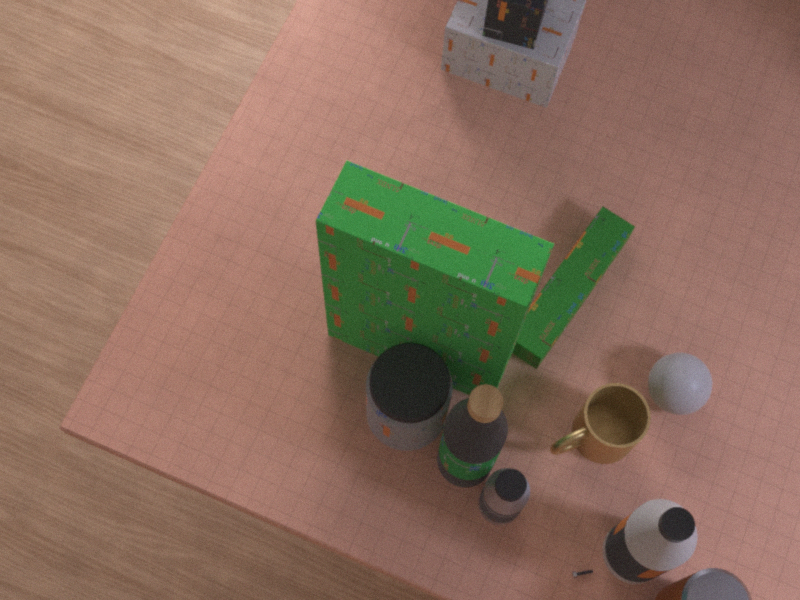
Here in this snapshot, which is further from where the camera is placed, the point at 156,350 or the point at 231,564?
the point at 231,564

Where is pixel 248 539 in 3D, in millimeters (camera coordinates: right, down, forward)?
(-251, 396, 1813)

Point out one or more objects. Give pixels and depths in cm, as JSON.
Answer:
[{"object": "mug", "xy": [610, 422], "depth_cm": 118.4}, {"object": "box", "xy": [571, 285], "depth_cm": 120.4}]

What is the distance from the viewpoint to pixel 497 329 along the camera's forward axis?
984 mm

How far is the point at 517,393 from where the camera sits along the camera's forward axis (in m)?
1.198

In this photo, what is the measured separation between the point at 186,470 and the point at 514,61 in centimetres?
58.9

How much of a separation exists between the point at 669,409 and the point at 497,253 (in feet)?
1.121

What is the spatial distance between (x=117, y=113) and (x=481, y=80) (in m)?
1.001

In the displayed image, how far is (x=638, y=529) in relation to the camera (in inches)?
39.82

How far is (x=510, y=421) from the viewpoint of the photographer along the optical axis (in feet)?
3.891

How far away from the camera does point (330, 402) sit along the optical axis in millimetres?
1189

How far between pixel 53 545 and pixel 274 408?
80.7 centimetres

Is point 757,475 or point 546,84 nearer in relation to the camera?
point 757,475

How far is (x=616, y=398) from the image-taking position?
116.2cm

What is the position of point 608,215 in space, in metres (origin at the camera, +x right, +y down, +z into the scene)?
(0.235, -0.095, 1.235)

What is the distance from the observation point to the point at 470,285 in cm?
92.0

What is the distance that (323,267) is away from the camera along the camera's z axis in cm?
102.9
